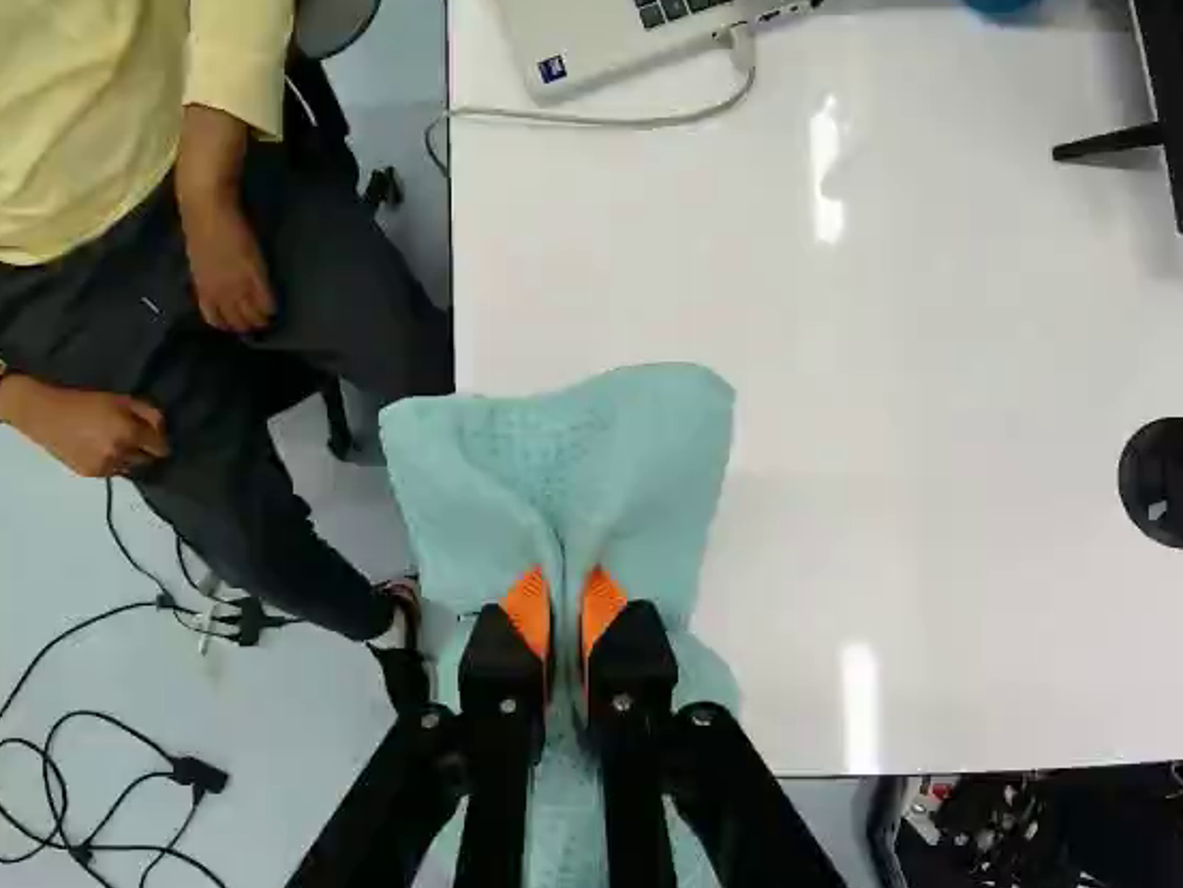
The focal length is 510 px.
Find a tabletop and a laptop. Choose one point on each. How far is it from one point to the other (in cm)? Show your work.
Tabletop: pixel (884, 435), depth ≈ 35.0 cm
Laptop: pixel (651, 16), depth ≈ 37.2 cm
Gap across the image ≈ 35.1 cm
Depth gap = 37.2 - 35.0 = 2.2 cm
Distance = √(gap across the image² + depth gap²) = √(35.1² + 2.2²) = 35.2 cm
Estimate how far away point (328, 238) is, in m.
0.560
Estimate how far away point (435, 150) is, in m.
1.189
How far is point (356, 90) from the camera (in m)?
1.220
